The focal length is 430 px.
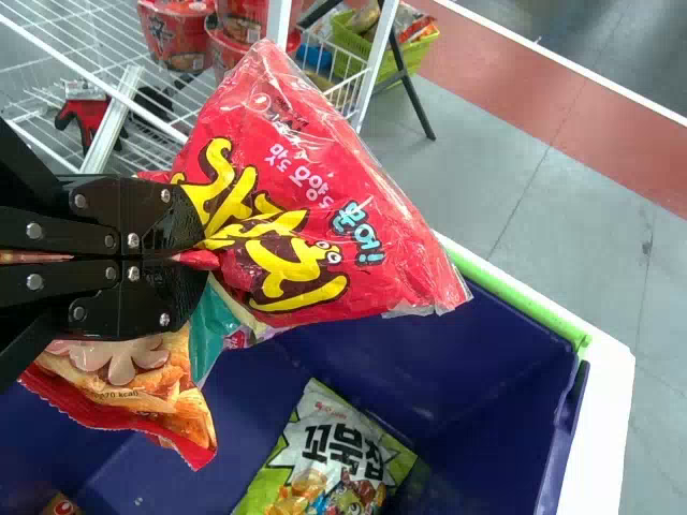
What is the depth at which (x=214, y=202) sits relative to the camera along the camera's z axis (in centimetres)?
17.4

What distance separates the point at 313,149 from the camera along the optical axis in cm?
17.4

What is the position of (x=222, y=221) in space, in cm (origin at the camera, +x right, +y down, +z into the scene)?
(-5.2, -1.4, 17.4)

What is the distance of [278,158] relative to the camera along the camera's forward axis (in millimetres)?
174

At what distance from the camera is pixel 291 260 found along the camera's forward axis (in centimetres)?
15.8

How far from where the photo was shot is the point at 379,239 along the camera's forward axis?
0.537 feet

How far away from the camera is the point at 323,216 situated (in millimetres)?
168

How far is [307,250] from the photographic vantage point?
16.0 centimetres

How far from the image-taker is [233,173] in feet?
0.58

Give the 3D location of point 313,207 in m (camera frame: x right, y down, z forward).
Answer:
(-0.014, -0.019, 0.170)

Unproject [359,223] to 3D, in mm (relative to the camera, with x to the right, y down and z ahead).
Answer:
(4, -12, 165)

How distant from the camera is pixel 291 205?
173 millimetres
